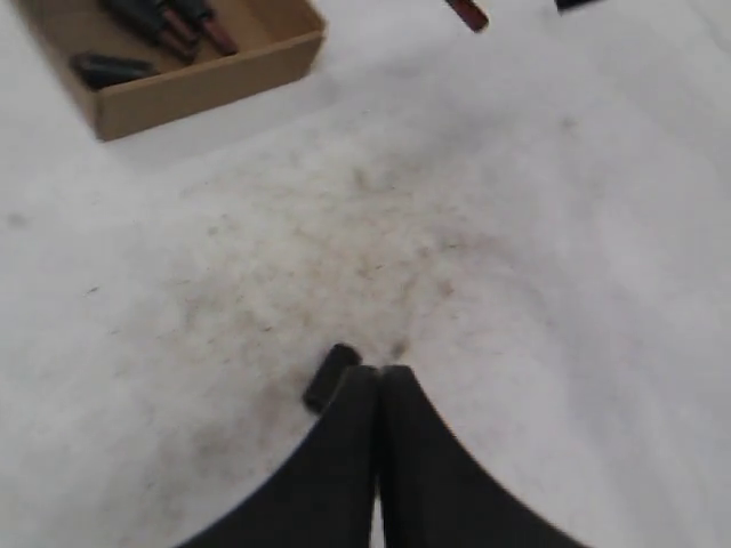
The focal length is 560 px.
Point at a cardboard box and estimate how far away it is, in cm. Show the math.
Position in the image: (178, 91)
Edges: (55, 70), (308, 70)
Size in pixels = 308 − 55 = 253 px
Real size ≈ 16.0 cm
Depth = focal length × real size ÷ size in pixels = 560 × 16.0 ÷ 253 = 35.4 cm
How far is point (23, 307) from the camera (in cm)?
26.8
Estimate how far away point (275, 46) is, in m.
0.36
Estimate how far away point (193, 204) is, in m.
0.33
